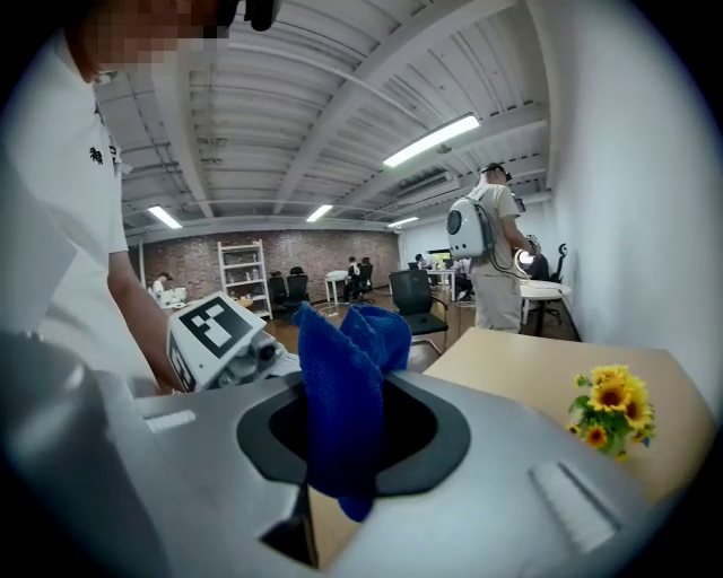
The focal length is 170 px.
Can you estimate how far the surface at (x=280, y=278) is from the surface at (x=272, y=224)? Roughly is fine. 150 cm
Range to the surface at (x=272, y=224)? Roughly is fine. 414 cm
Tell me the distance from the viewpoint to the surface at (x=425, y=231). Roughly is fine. 501 cm
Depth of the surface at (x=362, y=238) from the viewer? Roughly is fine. 597 cm
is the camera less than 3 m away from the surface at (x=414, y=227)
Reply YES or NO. NO
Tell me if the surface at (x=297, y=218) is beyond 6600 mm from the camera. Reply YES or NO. NO
